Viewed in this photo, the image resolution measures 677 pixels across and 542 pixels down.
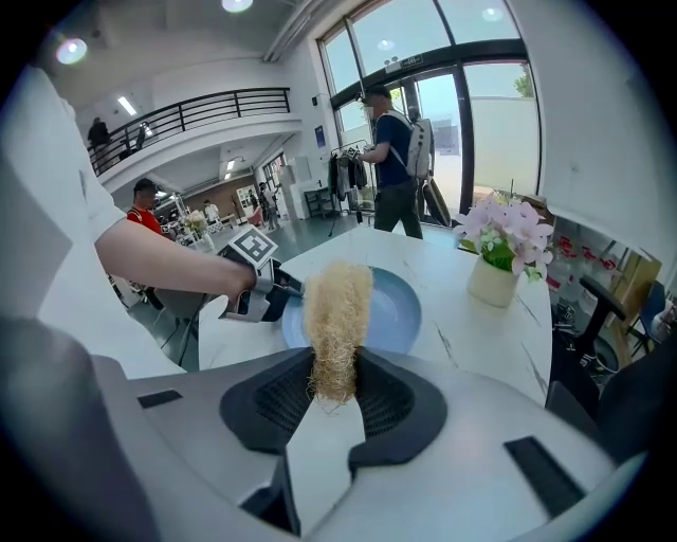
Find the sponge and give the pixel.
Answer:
(336,312)

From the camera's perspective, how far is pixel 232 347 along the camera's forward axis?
278 mm

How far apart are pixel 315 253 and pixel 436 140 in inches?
104.14

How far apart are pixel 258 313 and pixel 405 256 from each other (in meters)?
0.403

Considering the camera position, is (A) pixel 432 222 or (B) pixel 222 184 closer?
(A) pixel 432 222

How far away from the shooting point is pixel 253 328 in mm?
316

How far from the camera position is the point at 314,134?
9.946ft

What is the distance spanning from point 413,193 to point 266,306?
1.342 m

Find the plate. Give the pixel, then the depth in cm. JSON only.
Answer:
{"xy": [396, 312], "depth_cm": 29.5}

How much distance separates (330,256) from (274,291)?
278 mm

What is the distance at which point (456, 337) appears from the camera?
21.6cm

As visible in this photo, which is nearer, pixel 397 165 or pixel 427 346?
pixel 427 346

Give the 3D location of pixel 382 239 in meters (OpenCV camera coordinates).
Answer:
(0.173, -0.104, 0.569)

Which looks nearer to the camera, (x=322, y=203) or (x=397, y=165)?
(x=397, y=165)

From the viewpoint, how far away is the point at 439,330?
23.5 centimetres

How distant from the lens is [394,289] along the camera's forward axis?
32.8 centimetres

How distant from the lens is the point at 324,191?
3656 mm

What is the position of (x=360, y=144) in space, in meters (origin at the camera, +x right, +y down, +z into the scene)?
(0.470, -2.338, 2.565)

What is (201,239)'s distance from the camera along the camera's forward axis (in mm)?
961
